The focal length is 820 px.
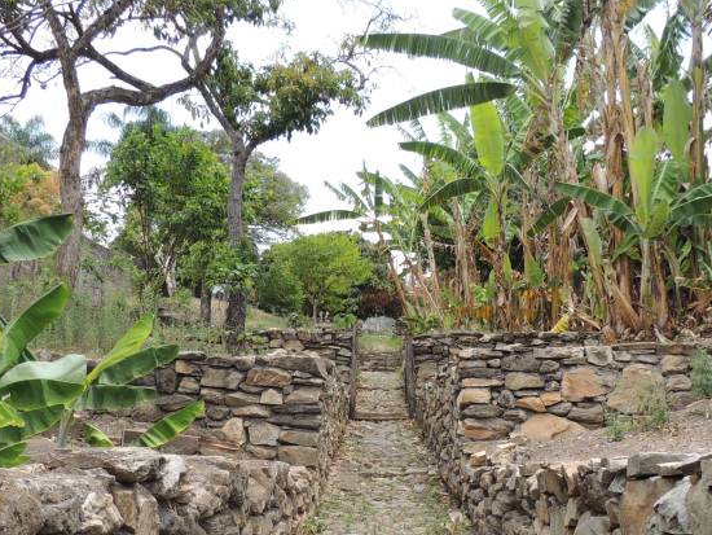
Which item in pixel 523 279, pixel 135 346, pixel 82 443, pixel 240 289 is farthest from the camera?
pixel 240 289

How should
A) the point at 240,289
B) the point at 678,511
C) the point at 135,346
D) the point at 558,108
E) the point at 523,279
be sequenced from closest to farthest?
the point at 678,511
the point at 135,346
the point at 558,108
the point at 523,279
the point at 240,289

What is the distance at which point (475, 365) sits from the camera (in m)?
9.00

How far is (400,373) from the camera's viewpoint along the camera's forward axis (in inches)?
877

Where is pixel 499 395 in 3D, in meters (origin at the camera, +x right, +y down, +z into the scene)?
(1.57, 1.41, 8.88)

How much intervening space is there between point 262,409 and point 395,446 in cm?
540

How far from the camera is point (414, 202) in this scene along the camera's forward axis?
17431mm

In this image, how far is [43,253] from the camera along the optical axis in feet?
13.9

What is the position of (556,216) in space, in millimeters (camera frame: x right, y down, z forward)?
(2580, -632, 10655)

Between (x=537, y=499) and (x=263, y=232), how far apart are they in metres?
30.4

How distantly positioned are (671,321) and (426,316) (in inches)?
348

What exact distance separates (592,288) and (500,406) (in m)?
3.00

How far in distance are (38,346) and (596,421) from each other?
6.36 metres

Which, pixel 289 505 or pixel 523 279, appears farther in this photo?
pixel 523 279

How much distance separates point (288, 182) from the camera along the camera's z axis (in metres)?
39.2

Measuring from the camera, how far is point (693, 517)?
252 cm

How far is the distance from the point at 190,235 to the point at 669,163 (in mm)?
13209

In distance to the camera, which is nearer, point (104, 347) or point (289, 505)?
point (289, 505)

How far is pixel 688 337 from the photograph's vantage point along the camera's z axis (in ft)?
30.7

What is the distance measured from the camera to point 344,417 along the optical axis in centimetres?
1407

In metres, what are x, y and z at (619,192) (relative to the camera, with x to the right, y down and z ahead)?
(3.09, -0.86, 9.72)

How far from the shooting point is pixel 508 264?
13311 millimetres

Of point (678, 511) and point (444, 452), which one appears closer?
point (678, 511)
